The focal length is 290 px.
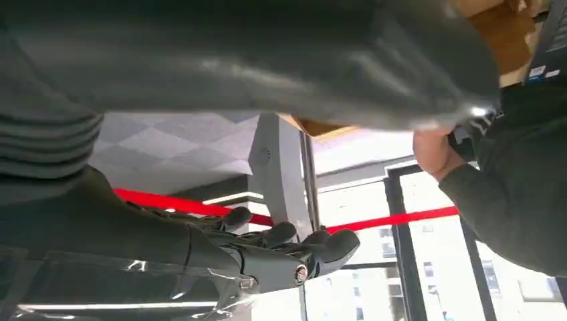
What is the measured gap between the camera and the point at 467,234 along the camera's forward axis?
116.41 inches

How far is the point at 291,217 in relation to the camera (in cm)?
132.1

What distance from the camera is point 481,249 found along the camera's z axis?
2.887 meters
